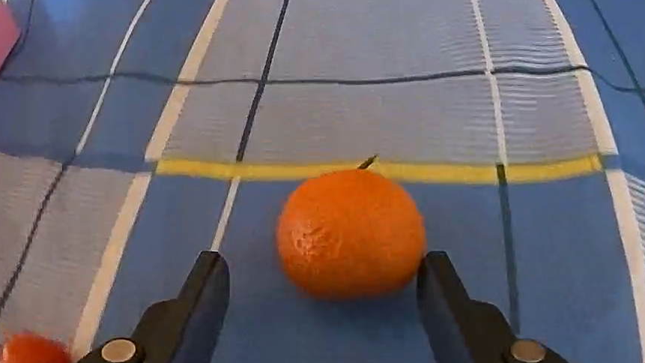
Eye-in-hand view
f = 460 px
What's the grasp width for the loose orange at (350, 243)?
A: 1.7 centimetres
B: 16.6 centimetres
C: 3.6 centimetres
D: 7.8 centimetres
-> C: 3.6 centimetres
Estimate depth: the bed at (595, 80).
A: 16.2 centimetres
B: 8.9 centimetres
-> A: 16.2 centimetres
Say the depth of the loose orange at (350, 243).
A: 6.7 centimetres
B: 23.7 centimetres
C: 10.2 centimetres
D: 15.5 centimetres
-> C: 10.2 centimetres
